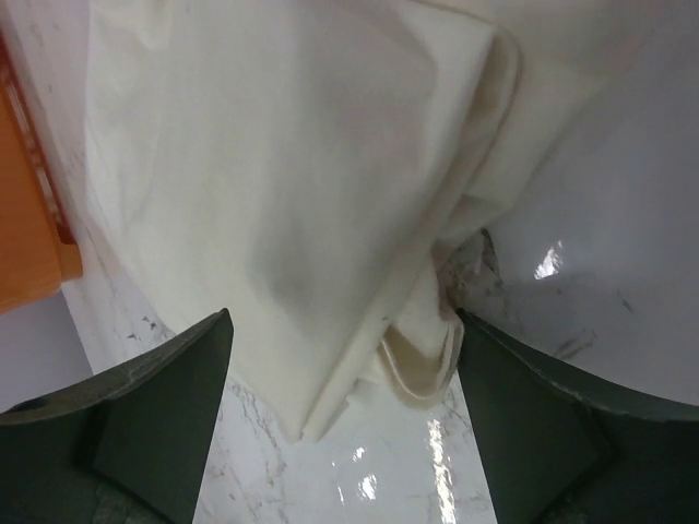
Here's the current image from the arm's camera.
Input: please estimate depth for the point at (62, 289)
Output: Maybe 63.2 centimetres.
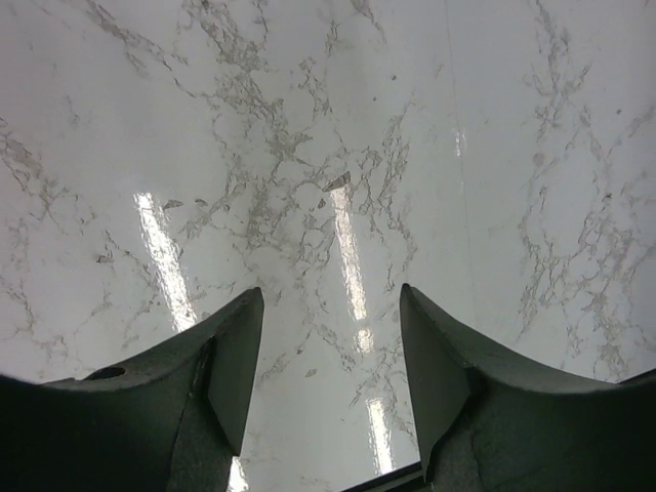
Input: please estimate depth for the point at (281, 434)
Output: Maybe 36.2 centimetres.
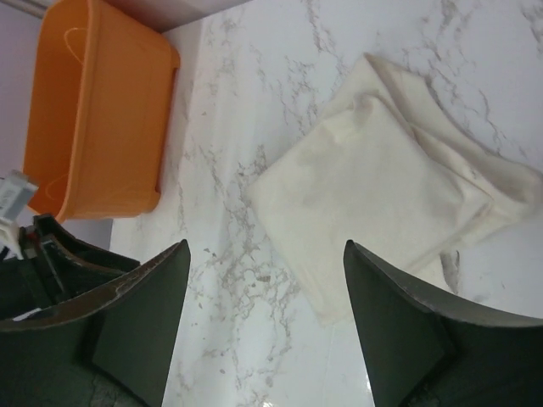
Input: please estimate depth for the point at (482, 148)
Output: Maybe 29.5 centimetres.
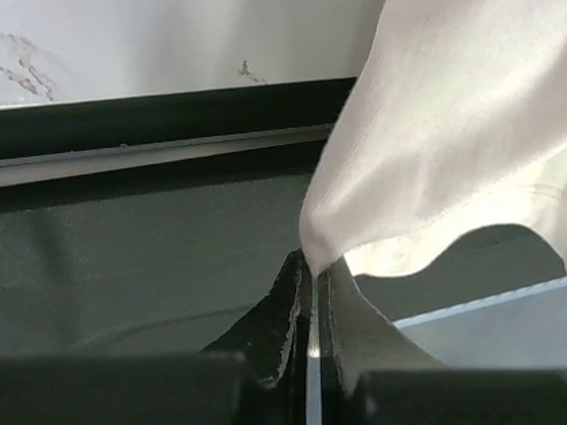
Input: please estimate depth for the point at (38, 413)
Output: Maybe 3.3 centimetres.
